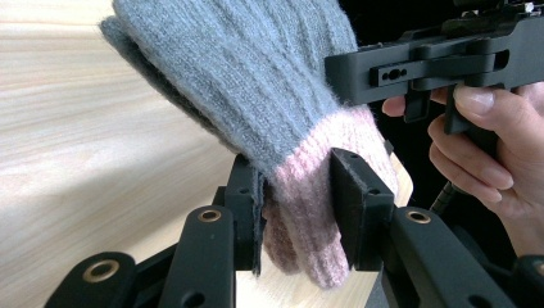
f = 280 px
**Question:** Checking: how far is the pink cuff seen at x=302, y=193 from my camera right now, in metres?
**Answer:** 0.090 meters

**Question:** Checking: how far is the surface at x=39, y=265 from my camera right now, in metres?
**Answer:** 0.153 meters

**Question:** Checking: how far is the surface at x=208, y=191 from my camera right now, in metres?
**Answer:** 0.237 meters

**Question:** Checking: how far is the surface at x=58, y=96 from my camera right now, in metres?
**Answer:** 0.196 meters

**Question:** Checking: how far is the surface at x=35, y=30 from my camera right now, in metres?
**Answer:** 0.207 meters

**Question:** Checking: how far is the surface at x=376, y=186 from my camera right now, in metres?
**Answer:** 0.074 meters

